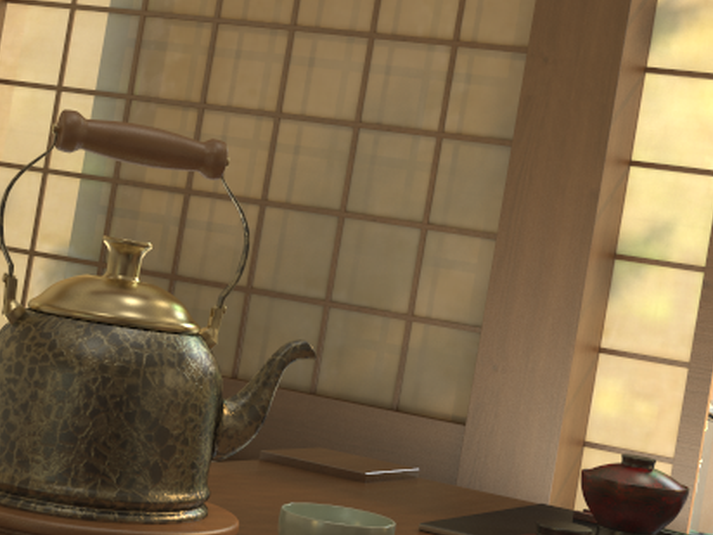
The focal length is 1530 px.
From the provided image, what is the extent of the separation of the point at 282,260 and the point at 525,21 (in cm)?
95

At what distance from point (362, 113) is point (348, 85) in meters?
0.09

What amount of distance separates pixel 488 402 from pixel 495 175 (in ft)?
1.99

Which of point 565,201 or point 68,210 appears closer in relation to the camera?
point 565,201

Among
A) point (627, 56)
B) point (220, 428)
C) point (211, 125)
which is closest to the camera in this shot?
point (220, 428)

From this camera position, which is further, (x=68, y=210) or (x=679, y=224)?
(x=68, y=210)

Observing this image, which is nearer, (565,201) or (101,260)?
(565,201)

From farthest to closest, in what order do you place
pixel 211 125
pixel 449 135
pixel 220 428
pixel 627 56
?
1. pixel 211 125
2. pixel 449 135
3. pixel 627 56
4. pixel 220 428

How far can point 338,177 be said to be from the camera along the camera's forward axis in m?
4.28

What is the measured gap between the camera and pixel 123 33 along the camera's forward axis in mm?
4658

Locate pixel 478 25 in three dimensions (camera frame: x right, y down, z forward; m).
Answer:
(0.33, -0.65, 4.12)

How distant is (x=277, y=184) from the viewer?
4.37m

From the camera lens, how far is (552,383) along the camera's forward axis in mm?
3834

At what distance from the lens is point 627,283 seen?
398cm

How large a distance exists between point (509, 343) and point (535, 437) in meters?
0.25

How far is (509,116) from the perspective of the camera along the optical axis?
405 cm

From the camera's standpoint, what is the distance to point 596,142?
3.84m

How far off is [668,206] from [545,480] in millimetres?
780

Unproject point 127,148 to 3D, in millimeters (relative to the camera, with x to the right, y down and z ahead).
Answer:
(-166, -87, 1156)

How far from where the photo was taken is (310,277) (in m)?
4.30

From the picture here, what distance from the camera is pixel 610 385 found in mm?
3976

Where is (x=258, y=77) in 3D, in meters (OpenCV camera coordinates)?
(-0.27, -0.54, 4.43)

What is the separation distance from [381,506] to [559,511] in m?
0.21
